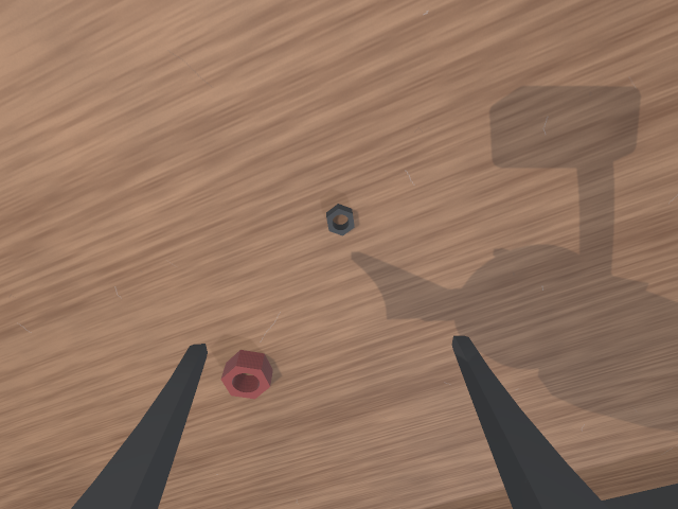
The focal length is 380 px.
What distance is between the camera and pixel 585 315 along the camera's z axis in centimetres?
28.3

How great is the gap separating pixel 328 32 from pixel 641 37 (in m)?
0.160

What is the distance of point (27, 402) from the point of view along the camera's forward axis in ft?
1.015

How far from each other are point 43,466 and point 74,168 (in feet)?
1.007

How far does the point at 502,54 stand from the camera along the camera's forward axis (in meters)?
0.195

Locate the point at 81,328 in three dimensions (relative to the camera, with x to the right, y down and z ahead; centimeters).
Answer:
(-18.7, 5.3, 27.4)

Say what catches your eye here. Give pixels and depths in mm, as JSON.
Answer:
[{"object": "nut", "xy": [344, 226], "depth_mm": 235}]

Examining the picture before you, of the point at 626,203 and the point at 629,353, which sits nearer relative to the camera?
the point at 626,203

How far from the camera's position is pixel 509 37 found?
0.191m

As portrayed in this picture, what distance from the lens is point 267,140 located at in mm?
213

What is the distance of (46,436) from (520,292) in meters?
0.414

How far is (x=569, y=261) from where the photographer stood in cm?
25.9

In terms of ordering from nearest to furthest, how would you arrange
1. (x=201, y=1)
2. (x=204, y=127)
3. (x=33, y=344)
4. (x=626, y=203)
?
(x=201, y=1) → (x=204, y=127) → (x=626, y=203) → (x=33, y=344)

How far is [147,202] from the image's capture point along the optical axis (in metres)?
0.228

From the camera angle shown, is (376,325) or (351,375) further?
(351,375)

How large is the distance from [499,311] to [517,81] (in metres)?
0.157

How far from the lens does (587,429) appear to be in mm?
351

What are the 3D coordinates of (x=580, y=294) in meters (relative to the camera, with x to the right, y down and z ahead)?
(0.175, 0.029, 0.273)
